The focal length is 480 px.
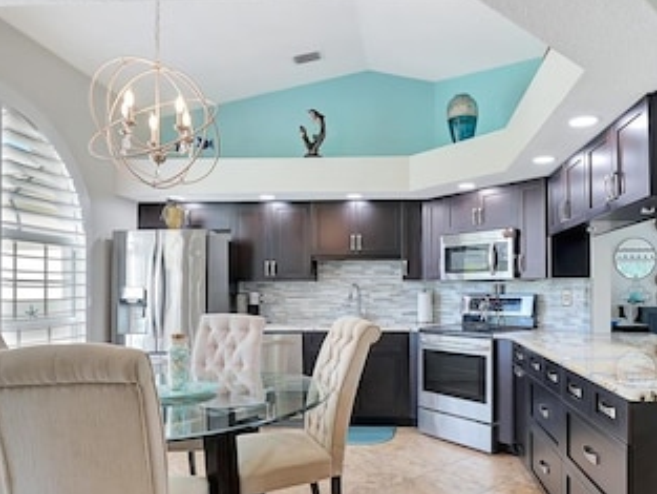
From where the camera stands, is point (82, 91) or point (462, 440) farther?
point (82, 91)

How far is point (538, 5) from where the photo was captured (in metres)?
1.52

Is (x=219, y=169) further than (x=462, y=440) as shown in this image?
Yes

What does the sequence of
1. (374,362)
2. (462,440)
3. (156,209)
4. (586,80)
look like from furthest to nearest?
1. (156,209)
2. (374,362)
3. (462,440)
4. (586,80)

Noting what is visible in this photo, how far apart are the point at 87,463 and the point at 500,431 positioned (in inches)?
111

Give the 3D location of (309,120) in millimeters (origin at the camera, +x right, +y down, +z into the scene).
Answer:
(-120, -1224, 5078)

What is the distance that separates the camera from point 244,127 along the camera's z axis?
518 cm

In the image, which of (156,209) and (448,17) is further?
(156,209)

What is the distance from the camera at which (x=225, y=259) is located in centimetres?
448

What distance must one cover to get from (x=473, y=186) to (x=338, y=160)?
1.19 metres

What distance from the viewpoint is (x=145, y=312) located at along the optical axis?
4096mm

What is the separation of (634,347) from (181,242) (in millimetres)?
3440

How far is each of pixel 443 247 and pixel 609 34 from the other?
276 cm

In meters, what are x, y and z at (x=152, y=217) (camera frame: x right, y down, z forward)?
(-1.61, -0.23, 4.91)

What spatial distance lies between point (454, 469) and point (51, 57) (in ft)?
13.7

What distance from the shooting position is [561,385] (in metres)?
2.20

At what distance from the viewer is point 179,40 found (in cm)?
416

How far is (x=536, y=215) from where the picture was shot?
12.0 feet

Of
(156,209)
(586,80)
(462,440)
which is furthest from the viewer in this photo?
(156,209)

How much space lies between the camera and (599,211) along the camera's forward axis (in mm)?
2577

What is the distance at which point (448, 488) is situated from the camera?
107 inches

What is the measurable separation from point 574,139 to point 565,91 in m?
0.74

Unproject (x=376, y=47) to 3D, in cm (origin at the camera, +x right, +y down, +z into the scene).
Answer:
(50, -176, 453)
